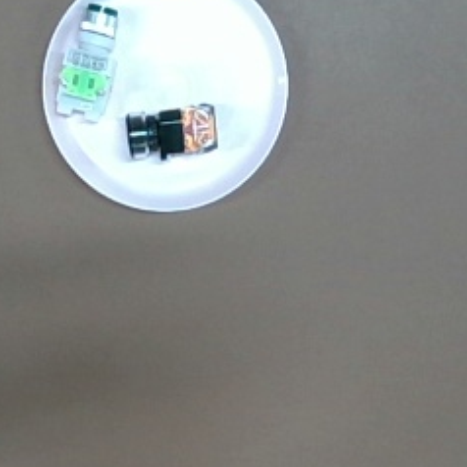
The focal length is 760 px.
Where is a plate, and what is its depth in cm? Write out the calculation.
Pixel: (197, 42)
Endpoints: (44, 86), (287, 86)
Span in pixels = 287 - 44 = 243 px
Physical span ≈ 18.3 cm
Distance = focal length * physical span / span in pixels = 760 * 18.3 / 243 = 57.2 cm
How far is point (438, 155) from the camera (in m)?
0.590
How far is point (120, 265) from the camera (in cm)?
61.3
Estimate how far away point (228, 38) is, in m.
0.575
